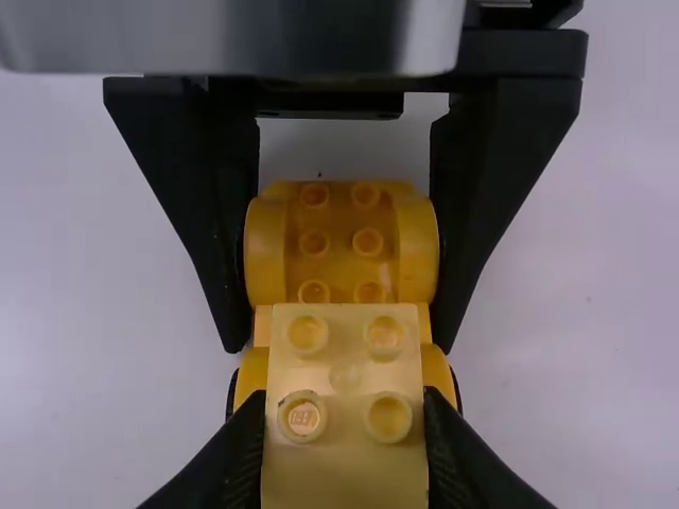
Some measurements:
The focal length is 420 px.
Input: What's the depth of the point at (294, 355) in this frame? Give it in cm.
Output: Approximately 8.7 cm.
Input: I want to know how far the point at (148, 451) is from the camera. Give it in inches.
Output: 4.9 in or so.
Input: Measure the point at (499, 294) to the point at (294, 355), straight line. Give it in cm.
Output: Straight line: 8.7 cm.
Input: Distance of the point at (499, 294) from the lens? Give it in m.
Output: Approximately 0.144 m.
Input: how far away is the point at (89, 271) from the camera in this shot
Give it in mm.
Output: The camera is 147 mm from the point at (89, 271).
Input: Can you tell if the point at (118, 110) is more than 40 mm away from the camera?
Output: yes
